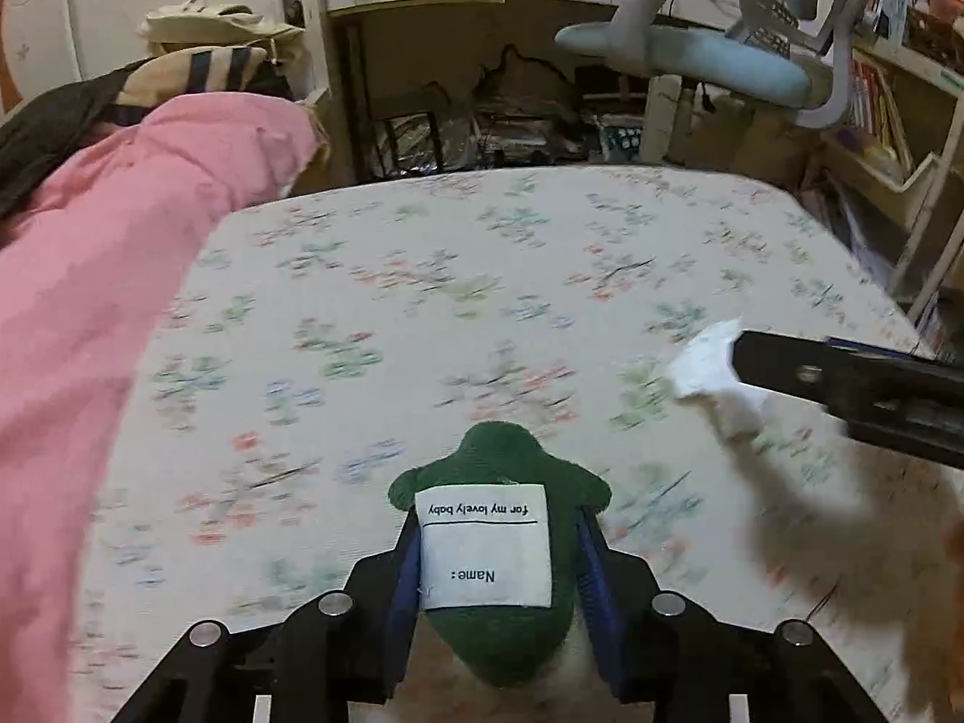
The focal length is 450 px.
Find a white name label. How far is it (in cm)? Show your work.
Location: (485, 552)
Edge pixels: (421, 548), (549, 545)
Size in the image = sqrt((549 - 421)^2 + (548 - 545)^2) = 128 px
Physical size: about 3.0 cm
Depth = focal length * physical size / size in the image = 450 * 3.0 / 128 = 10.5 cm
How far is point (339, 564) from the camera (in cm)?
13.5
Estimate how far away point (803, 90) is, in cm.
39.9
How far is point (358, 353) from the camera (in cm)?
19.4
